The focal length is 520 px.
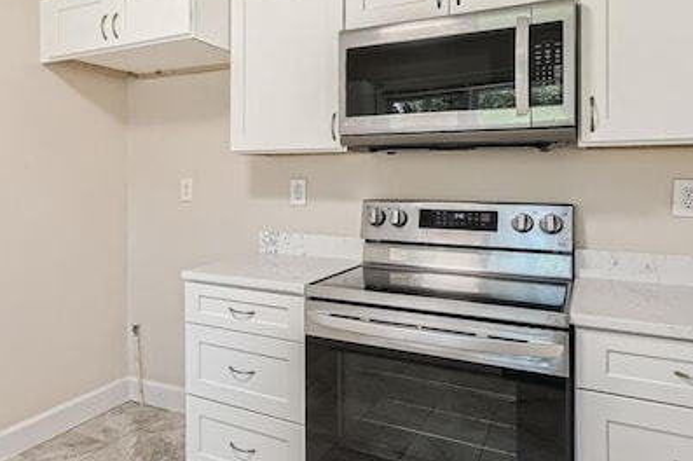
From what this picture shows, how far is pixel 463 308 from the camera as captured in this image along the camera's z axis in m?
1.46

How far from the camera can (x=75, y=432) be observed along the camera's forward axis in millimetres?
2641

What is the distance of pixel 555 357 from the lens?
1.34 metres

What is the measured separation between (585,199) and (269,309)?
118 cm

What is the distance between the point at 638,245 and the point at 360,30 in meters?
1.20

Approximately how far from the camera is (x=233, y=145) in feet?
7.05

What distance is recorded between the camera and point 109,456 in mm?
2400

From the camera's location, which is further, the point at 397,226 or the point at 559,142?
the point at 397,226

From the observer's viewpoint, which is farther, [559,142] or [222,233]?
[222,233]

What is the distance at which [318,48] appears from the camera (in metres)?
1.92

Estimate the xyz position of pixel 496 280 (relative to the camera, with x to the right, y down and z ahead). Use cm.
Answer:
(53, 17, 184)

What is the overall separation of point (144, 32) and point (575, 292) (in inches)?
74.8

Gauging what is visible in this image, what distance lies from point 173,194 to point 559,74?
2.01 metres

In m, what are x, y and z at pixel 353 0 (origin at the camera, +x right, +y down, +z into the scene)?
(0.03, -0.84, 1.84)

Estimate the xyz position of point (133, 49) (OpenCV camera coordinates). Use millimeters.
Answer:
(-908, -777, 2202)

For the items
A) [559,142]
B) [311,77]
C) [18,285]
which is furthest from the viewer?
[18,285]

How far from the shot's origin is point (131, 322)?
2977 millimetres

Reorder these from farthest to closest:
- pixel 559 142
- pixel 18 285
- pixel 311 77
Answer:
pixel 18 285
pixel 311 77
pixel 559 142

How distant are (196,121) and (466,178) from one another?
1.43 meters

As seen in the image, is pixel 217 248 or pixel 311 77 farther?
pixel 217 248

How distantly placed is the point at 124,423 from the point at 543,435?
2.14 metres

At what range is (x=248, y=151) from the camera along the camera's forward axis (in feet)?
6.99

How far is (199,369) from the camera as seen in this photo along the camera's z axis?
6.69 ft
